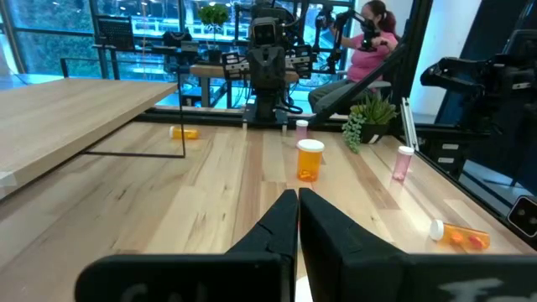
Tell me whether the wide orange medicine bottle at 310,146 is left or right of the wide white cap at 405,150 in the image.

left

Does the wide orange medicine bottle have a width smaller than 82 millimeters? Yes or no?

yes

